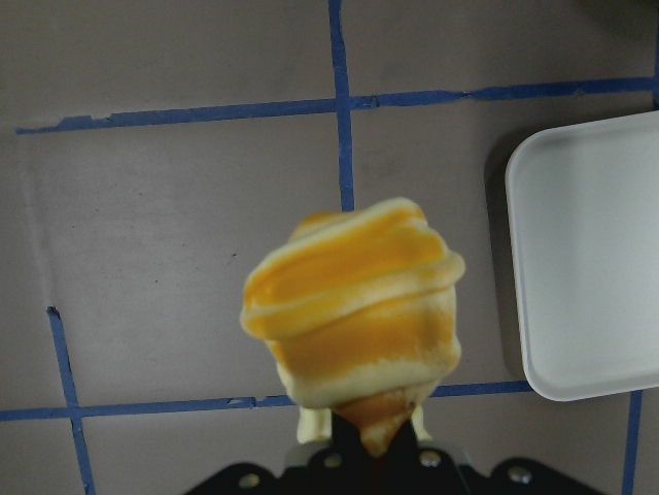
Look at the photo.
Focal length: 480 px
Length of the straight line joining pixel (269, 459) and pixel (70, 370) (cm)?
Pixel (70, 370) lies at a distance from pixel (269, 459) of about 18.5 centimeters.
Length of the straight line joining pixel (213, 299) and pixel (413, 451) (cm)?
Pixel (413, 451) lies at a distance from pixel (213, 299) of about 29.4 centimeters.
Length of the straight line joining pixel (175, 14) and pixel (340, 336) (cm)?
Pixel (340, 336) lies at a distance from pixel (175, 14) of about 31.1 centimeters.
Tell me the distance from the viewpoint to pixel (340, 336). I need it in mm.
In camera coordinates, pixel (340, 336) has a depth of 126 millimeters.
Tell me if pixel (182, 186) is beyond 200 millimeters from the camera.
yes
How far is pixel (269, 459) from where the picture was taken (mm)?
Pixel (269, 459) lies at roughly 418 millimeters from the camera.
